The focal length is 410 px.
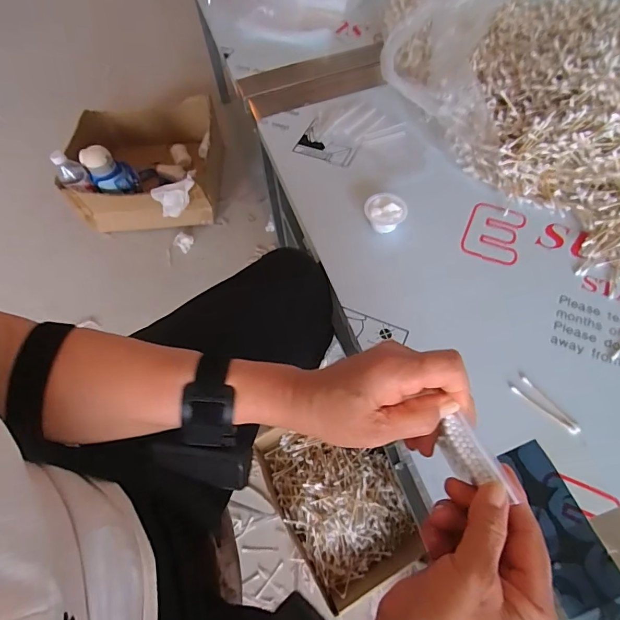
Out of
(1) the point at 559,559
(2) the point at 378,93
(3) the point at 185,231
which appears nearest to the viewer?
(1) the point at 559,559

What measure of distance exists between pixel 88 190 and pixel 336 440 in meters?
1.056

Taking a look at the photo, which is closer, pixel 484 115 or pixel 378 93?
pixel 484 115

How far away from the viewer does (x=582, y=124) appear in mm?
521

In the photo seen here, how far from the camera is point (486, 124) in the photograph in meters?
0.564

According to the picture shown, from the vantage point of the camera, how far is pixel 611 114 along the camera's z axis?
498 mm

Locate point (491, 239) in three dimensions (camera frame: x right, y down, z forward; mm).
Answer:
(236, -91, 532)

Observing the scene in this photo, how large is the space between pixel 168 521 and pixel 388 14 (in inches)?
32.99

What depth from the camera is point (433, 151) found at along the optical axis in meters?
0.613

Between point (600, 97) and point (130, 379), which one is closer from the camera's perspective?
point (130, 379)

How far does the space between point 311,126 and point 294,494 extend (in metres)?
0.650

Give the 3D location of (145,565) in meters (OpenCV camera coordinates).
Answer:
(-0.103, 0.160, 0.256)

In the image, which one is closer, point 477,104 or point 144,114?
point 477,104

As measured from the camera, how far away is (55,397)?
0.831 ft

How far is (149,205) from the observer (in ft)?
3.712

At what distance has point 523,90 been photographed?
58.3cm

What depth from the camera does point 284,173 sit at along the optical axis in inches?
24.58

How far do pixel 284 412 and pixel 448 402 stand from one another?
10.8cm

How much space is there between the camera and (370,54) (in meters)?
0.736

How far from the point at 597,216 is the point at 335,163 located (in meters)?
0.352

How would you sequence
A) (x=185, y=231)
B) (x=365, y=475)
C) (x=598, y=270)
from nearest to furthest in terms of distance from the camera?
(x=598, y=270) < (x=365, y=475) < (x=185, y=231)

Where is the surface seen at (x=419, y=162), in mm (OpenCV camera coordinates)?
(162, -219, 608)
